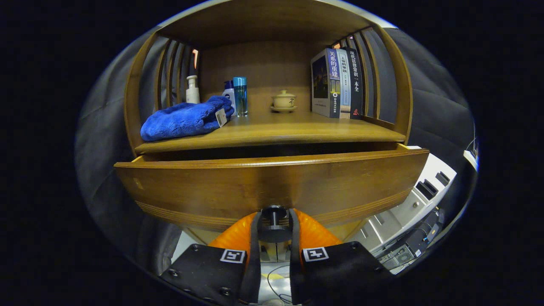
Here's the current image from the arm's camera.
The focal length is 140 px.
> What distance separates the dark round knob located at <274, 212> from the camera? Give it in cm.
13.3 centimeters
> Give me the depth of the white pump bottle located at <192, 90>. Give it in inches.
13.2 inches
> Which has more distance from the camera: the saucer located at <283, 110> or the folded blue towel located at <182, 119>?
the saucer
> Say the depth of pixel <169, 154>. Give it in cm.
19.7 centimeters
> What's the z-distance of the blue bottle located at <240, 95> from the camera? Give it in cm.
37.8 centimeters
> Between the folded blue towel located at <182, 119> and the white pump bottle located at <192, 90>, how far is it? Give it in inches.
10.6 inches
